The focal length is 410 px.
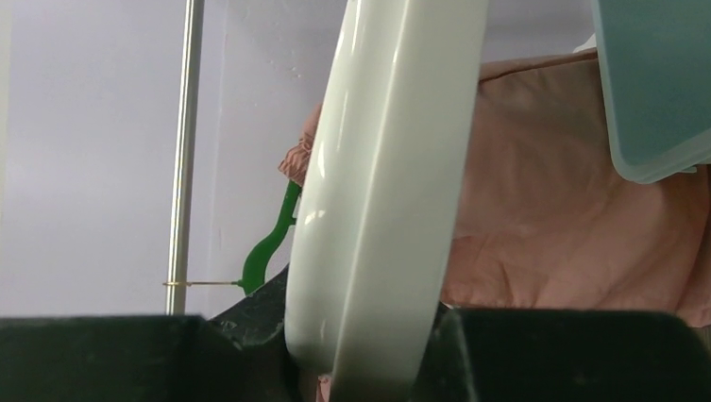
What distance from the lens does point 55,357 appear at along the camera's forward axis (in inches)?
1.25

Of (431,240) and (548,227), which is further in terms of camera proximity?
(548,227)

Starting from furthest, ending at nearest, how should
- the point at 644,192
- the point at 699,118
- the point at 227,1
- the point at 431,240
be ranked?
the point at 227,1 > the point at 644,192 > the point at 699,118 > the point at 431,240

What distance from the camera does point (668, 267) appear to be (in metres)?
0.383

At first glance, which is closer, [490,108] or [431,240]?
[431,240]

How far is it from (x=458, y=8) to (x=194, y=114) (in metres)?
0.422

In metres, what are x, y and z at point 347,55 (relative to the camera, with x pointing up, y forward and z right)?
(0.024, 0.068, -0.001)

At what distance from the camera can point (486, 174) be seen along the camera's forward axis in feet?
1.100

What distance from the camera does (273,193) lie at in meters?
0.625

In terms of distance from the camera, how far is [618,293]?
0.401 m

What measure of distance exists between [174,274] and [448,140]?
0.409 m

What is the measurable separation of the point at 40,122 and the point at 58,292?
0.271 m

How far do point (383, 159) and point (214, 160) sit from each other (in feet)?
1.994

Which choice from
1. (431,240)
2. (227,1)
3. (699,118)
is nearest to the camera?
(431,240)

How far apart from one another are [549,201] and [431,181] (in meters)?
0.320

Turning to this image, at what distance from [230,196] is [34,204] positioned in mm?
317

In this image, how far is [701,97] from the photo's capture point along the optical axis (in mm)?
328

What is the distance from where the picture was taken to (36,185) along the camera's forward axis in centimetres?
63.4

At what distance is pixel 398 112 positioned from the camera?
0.062 meters

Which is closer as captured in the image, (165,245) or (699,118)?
(699,118)

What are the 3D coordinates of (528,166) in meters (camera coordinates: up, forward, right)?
(0.028, 0.336, 0.142)

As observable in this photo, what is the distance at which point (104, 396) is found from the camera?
0.098 ft

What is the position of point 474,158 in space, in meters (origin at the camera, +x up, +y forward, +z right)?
(0.035, 0.333, 0.097)
